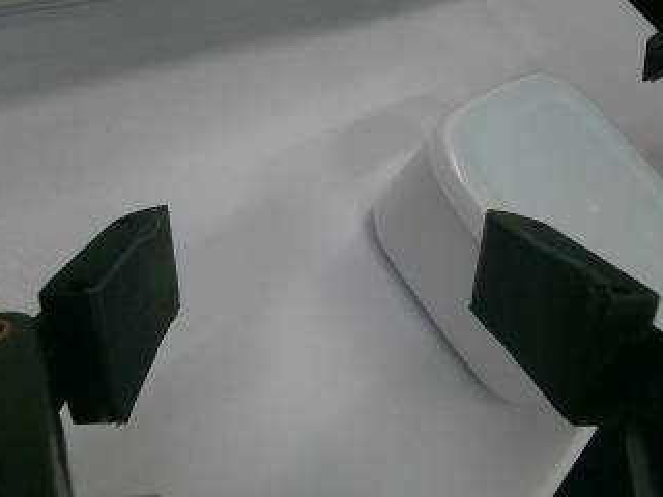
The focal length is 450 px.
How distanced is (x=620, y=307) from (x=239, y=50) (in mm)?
213

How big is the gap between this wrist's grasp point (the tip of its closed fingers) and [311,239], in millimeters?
89

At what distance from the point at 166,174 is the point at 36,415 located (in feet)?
0.47

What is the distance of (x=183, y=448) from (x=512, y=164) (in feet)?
0.50

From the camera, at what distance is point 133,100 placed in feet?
0.62

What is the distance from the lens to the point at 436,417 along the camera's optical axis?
7.42 inches

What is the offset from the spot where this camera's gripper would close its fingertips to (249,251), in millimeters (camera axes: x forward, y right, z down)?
(72, -35, -1)

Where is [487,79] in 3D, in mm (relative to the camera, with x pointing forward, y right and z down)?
(317, 107, -116)

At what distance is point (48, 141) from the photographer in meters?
0.17

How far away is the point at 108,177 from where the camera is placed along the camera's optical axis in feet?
0.56

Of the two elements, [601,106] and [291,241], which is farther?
[601,106]

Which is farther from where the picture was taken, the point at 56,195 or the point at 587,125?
the point at 587,125

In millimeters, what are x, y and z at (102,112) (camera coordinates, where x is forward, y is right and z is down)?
(181, -96, -57)

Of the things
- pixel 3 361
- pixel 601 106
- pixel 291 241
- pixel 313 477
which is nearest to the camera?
pixel 3 361

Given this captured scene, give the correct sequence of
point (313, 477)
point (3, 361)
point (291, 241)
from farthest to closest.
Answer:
point (291, 241) → point (313, 477) → point (3, 361)

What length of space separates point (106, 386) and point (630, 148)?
0.24 meters

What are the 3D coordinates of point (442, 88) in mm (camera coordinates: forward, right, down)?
(290, 70, -102)

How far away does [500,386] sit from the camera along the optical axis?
19.5 cm

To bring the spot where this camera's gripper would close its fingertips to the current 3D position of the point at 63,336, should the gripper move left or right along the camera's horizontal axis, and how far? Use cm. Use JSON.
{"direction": "left", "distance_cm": 4.5}

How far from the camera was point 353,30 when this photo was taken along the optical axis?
0.28m

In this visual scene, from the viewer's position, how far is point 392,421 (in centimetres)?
17.9

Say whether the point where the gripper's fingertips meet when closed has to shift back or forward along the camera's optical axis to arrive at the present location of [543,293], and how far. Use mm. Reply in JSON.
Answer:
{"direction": "back", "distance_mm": 23}

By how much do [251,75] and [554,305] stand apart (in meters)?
0.19

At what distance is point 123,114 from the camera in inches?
7.29

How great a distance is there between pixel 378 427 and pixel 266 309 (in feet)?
0.21

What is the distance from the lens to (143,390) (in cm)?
14.4

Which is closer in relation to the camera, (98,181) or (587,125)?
(98,181)
